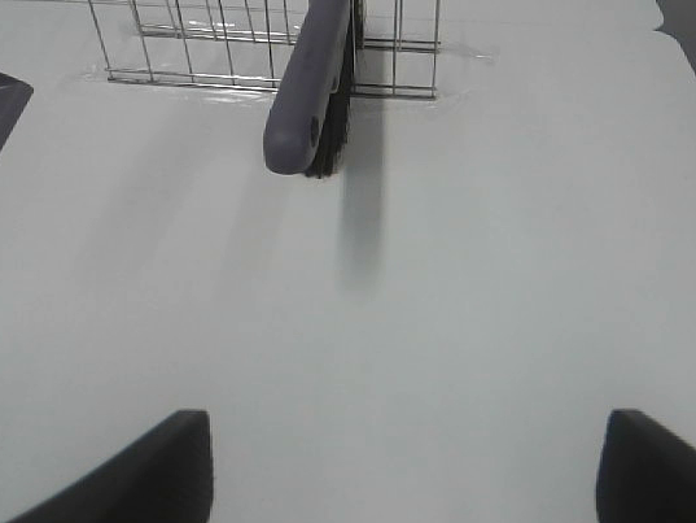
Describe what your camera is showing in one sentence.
A dark grey brush with black bristles leans on a metal wire rack at the far side of a plain, pale surface, with my two dark gripper fingers at the bottom corners of the view.
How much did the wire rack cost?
I can't tell what the wire rack cost from a photo.
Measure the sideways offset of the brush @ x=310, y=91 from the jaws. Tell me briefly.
Roughly 50 millimetres to the left for the brush @ x=310, y=91.
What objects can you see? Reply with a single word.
Brush
